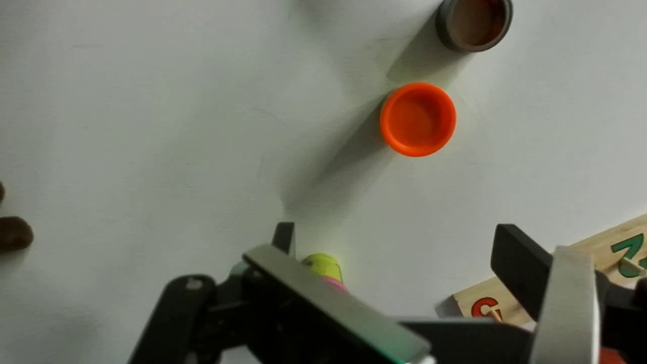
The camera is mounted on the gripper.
### The orange lid near x=418, y=110 — how wide is it in reality? Reply in plain English.
The orange lid near x=418, y=110: about 0.051 m.

### The orange lid near x=418, y=110 is how far from the camera? Reply in plain English.
It's roughly 0.258 m from the lens.

